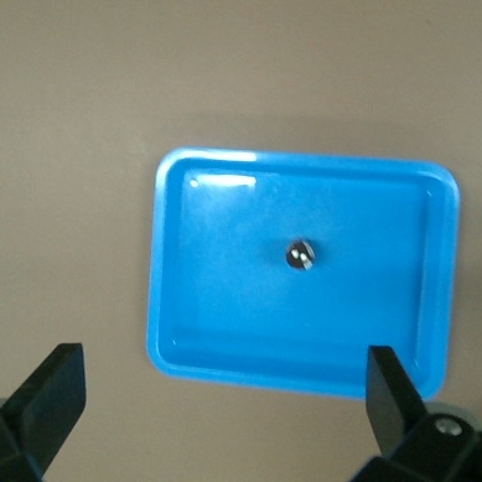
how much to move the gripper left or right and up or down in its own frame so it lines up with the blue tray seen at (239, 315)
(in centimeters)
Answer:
0.9 centimeters left, 12.2 centimeters down.
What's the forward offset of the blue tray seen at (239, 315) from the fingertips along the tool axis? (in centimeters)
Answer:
Roughly 39.7 centimeters.
